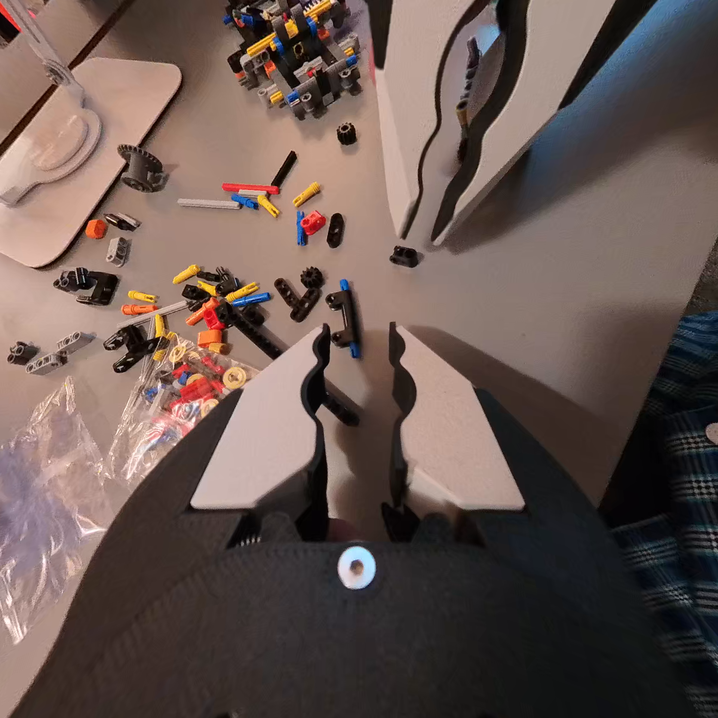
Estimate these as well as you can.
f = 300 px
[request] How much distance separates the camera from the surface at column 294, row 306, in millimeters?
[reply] 182 millimeters.
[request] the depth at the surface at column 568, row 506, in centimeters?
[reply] 6.2 centimeters.
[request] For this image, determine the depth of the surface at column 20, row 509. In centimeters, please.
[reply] 18.6 centimeters.
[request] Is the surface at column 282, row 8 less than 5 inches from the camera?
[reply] No.
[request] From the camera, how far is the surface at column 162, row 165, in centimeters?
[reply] 25.2 centimeters.
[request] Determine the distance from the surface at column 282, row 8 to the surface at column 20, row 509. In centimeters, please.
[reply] 43.0 centimeters.
